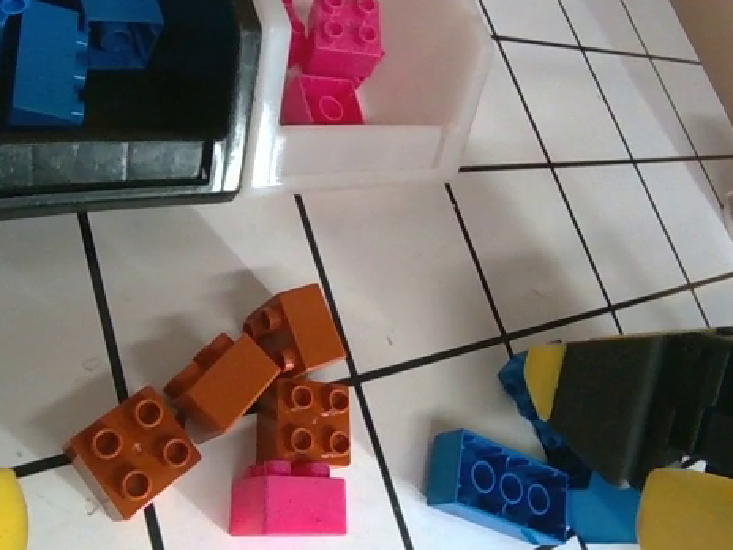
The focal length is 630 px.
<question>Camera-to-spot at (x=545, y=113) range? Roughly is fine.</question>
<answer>44 centimeters</answer>
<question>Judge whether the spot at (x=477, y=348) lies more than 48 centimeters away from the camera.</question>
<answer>no</answer>
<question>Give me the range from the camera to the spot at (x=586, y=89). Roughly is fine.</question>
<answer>48 centimeters</answer>
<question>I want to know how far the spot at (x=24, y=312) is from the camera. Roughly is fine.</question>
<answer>21 centimeters</answer>
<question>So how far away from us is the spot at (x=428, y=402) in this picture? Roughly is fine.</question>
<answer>30 centimeters</answer>
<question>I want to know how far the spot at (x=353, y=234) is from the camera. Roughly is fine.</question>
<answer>31 centimeters</answer>
